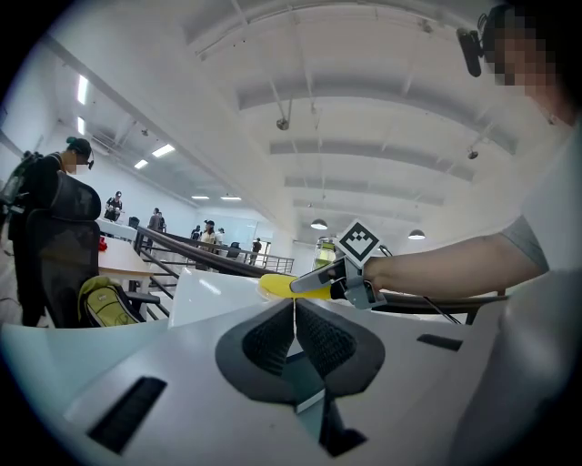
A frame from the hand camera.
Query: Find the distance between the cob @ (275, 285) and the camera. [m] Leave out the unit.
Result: 0.29
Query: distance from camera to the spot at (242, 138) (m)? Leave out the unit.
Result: 2.38
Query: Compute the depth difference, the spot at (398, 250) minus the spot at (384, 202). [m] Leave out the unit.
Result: 1.02
